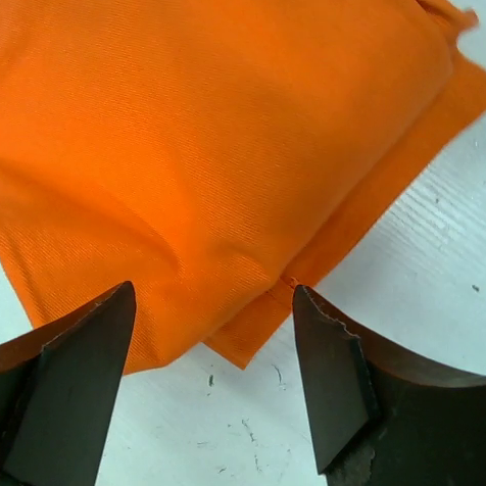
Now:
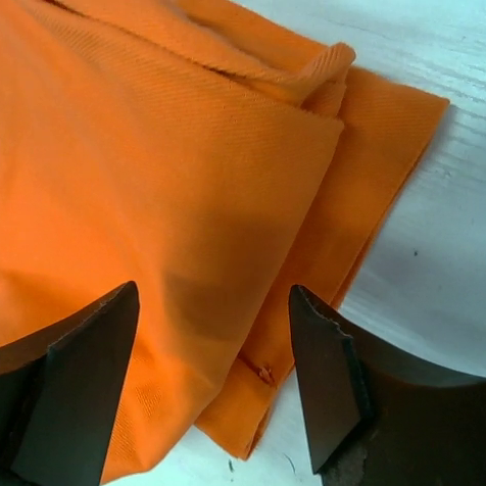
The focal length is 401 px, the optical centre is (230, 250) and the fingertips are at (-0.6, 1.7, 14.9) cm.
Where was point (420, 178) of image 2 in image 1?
[458, 143]
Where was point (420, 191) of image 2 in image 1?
[453, 154]
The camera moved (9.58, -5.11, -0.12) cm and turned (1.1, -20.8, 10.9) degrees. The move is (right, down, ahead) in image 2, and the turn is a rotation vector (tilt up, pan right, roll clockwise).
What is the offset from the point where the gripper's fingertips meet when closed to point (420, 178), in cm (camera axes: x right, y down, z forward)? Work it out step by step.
In image 1: (458, 143)
Lens distortion: small
Corrected for the turn = (458, 143) rotated by (-1.1, 20.8, -10.9) degrees = (673, 44)
Shift in x = 673 - 420 = 253 px
Pixels from centre = 673 - 230 = 443 px
Depth = (focal length · move right - pixels from centre · move ahead) / shift = (401 · 9.58 - 443 · (-0.12)) / 253 = (3841.58 - (-53.16)) / 253 = 3894.74 / 253 = 15.4 cm
Right of the camera = (x - centre x) · depth / focal length = (420 - 230) · 15.4 / 401 = 7.3 cm
Down from the camera = (y - centre y) · depth / focal length = (178 - 250) · 15.4 / 401 = -2.8 cm
From the fingertips = (right, down, depth) - fingertips = (7.3, -2.8, 15.4) - (-0.6, 1.7, 14.9) = (7.9, -4.5, 0.5) cm
Between the fingers? no
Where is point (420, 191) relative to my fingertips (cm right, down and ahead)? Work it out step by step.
In image 1: (453, 154)
Lens distortion: small
Corrected for the turn = (453, 154) rotated by (-1.1, 20.8, -10.9) degrees = (668, 61)
Shift in x = 668 - 420 = 248 px
Pixels from centre = 668 - 230 = 438 px
Depth = (focal length · move right - pixels from centre · move ahead) / shift = (401 · 9.58 - 438 · (-0.12)) / 248 = (3841.58 - (-52.56)) / 248 = 3894.14 / 248 = 15.7 cm
Right of the camera = (x - centre x) · depth / focal length = (420 - 230) · 15.7 / 401 = 7.4 cm
Down from the camera = (y - centre y) · depth / focal length = (191 - 250) · 15.7 / 401 = -2.3 cm
From the fingertips = (right, down, depth) - fingertips = (7.4, -2.3, 15.7) - (-0.6, 1.7, 14.9) = (8.0, -4.0, 0.8) cm
Between the fingers? no
